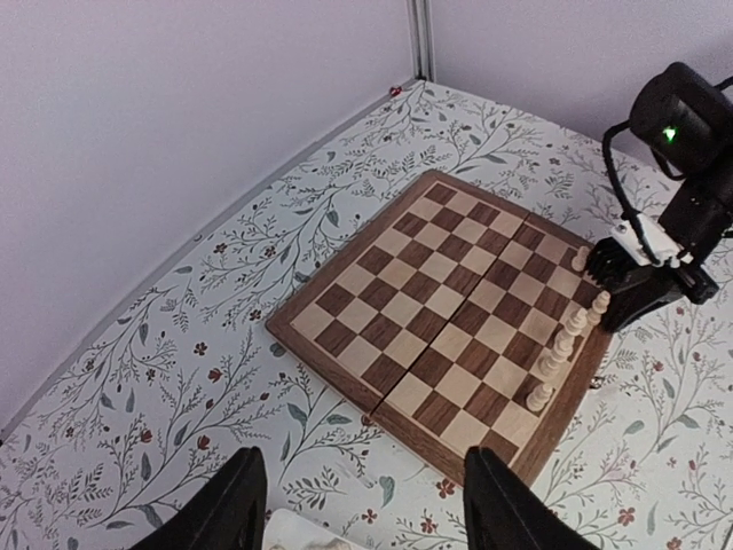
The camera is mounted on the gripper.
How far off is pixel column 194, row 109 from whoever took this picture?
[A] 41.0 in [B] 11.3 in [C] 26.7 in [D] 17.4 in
[D] 17.4 in
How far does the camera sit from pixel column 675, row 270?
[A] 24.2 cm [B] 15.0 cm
[A] 24.2 cm
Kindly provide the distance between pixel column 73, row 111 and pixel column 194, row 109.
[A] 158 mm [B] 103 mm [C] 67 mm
[A] 158 mm
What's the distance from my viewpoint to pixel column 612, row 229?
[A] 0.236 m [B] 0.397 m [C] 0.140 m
[A] 0.236 m
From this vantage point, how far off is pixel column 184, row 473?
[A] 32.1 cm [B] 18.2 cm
[A] 32.1 cm
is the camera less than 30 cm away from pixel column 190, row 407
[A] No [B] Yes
[A] No
